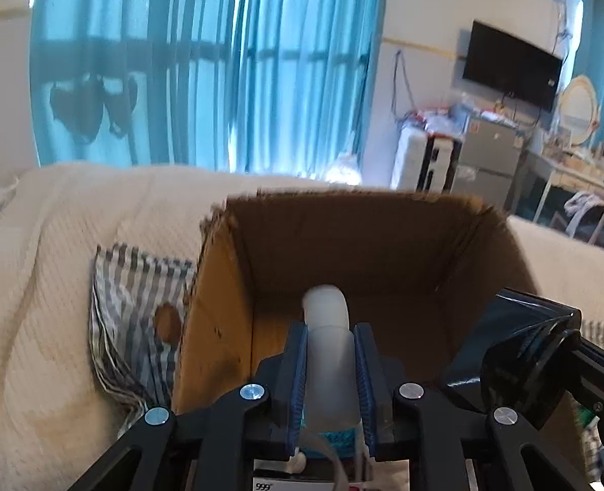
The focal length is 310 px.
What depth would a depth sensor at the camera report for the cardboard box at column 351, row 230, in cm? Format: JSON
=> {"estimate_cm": 24.1}
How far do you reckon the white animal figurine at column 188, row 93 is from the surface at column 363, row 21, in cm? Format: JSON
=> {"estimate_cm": null}
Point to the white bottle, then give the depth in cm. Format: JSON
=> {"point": [325, 311], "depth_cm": 12.4}
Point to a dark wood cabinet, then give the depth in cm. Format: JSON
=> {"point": null, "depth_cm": null}
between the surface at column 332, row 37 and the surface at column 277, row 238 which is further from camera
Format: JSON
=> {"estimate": "surface at column 332, row 37"}
